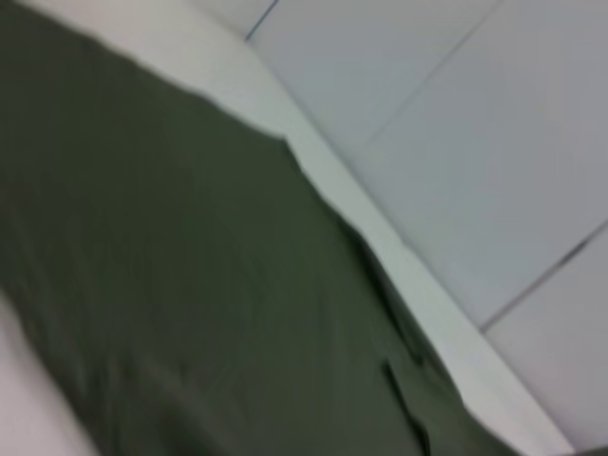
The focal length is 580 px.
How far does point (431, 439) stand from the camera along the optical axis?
0.482 meters

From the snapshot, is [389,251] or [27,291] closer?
[27,291]

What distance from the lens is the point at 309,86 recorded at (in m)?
1.192

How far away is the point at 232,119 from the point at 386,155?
1.309 ft

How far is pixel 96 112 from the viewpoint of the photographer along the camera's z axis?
1.619 ft

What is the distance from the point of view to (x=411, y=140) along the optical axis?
3.462 ft

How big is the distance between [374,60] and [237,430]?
3.046 ft

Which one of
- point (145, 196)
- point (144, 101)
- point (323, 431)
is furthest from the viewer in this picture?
point (144, 101)

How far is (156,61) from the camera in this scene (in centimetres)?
71.3

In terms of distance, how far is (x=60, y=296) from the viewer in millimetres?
304

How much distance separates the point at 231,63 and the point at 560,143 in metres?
0.558

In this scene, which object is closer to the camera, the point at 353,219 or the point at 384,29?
the point at 353,219

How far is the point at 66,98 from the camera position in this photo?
0.473 metres

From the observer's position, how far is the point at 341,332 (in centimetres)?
52.1

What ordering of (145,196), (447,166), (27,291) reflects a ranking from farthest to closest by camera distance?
1. (447,166)
2. (145,196)
3. (27,291)

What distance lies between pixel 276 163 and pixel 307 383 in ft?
1.348

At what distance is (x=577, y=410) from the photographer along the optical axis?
0.849 meters

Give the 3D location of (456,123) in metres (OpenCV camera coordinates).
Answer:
(0.277, -0.189, 1.014)

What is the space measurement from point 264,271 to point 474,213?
578 mm

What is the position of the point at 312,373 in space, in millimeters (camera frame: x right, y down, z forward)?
(11, 105, 428)

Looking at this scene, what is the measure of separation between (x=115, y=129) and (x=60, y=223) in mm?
170

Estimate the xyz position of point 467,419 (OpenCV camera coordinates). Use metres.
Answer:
(0.172, 0.190, 0.591)

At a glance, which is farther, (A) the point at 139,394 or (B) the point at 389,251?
(B) the point at 389,251
